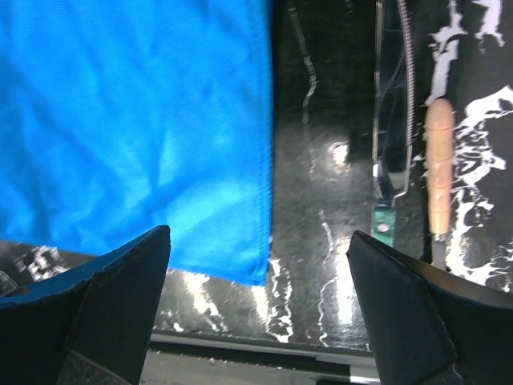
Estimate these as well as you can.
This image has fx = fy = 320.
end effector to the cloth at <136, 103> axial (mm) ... 76
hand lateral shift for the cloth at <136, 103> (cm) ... left: 6.9
